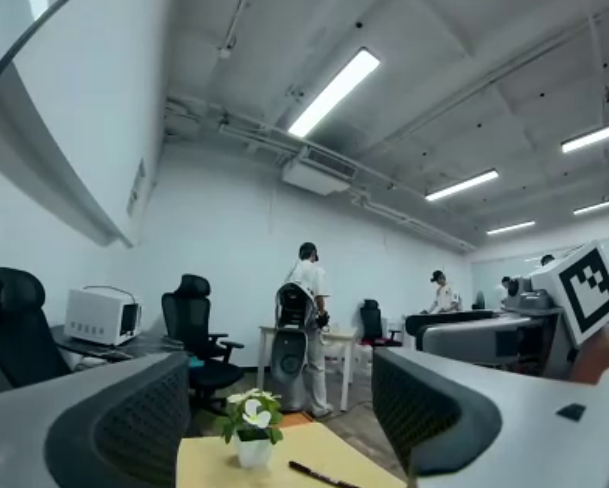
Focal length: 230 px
Input: Give me the depth of point <190, 339>. I need it in centimeters. Roughly is fine. Number only.
Output: 174
Input: Tell me how much more distant point <406, 146> is than point <365, 73>. I need it in centimeters. Roughly is fine. Number only.
Output: 193
Input: What's the distance between point <365, 73> and point <194, 425>, in centimeters? Roughly is fine. Number only.
Output: 296
Input: is point <194, 425> nearer to camera compared to point <255, 45>
Write 1 for yes and 0 for no.
Output: 1
